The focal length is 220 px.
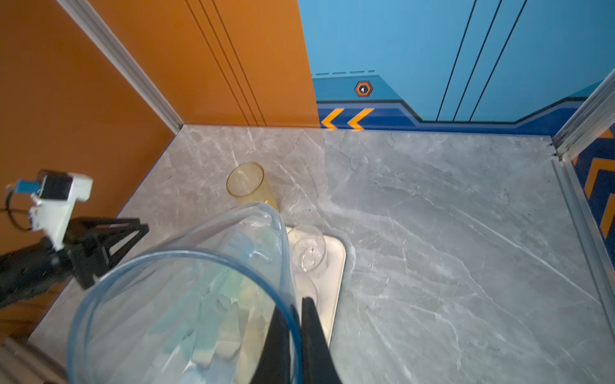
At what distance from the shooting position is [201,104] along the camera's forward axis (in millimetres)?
789

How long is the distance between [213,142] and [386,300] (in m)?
0.687

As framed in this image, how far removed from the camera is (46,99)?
558 mm

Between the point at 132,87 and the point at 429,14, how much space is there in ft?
2.919

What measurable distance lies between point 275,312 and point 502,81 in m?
0.631

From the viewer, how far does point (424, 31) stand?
43.0 centimetres

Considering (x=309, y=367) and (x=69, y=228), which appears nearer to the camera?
(x=309, y=367)

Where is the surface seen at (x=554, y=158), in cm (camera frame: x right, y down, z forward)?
(54.5, -5.5, 46.2)

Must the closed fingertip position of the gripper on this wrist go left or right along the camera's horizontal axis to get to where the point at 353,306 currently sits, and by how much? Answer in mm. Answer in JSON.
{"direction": "right", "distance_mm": 101}

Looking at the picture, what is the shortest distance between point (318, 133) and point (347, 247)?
34.9cm

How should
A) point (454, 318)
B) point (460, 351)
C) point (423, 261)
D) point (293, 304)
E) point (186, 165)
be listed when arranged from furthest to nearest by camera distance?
point (186, 165), point (423, 261), point (454, 318), point (460, 351), point (293, 304)

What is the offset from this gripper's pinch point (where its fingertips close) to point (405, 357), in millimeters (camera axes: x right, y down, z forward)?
(173, 211, 255)

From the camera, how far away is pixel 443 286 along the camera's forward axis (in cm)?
38.9

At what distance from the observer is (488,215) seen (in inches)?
17.06

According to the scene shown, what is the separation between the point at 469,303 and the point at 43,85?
1054 mm

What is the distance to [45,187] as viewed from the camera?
26.9cm

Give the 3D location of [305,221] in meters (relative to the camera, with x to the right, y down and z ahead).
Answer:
(0.012, 0.082, 0.522)

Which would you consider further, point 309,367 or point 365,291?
point 365,291

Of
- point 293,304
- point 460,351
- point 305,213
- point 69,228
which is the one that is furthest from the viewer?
point 305,213

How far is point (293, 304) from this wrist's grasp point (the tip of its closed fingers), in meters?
0.009

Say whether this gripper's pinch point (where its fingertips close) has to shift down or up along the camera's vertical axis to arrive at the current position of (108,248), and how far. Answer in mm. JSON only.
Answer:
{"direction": "down", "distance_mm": 40}

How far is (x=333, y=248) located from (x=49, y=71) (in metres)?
0.831

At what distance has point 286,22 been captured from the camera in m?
0.490

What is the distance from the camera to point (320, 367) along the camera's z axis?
0.060 metres

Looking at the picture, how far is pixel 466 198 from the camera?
46.1 cm

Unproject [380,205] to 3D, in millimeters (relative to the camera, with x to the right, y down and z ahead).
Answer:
(185, 43, 498)
